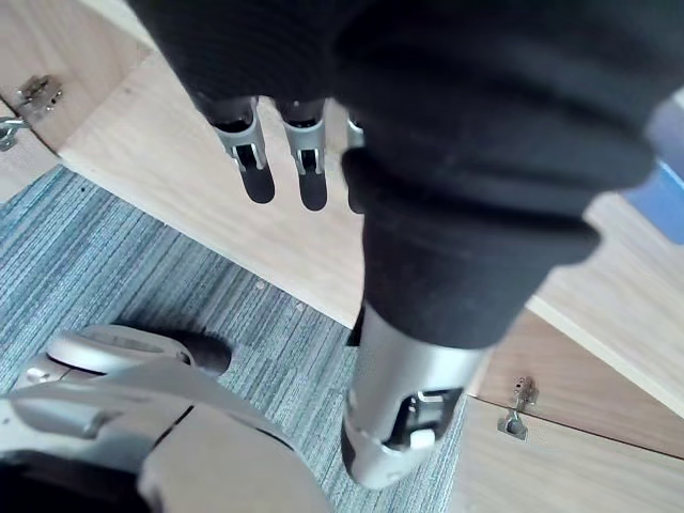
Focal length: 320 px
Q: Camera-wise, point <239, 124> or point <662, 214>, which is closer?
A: point <239, 124>
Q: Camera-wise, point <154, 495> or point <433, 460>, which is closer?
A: point <154, 495>
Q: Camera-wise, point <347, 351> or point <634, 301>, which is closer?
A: point <634, 301>
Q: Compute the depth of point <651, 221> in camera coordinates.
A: 25.0 cm
